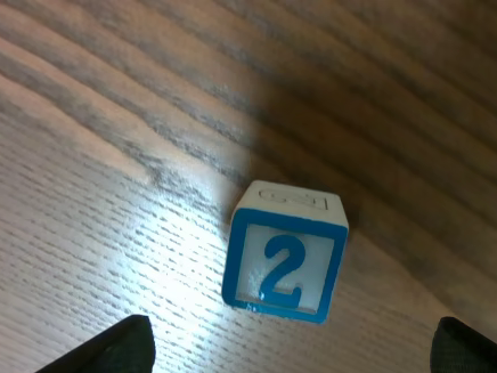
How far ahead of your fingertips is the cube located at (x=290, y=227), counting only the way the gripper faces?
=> 10 mm.
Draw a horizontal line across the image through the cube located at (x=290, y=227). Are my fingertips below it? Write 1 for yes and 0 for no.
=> 1.
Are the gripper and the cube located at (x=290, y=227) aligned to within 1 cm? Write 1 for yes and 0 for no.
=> 0
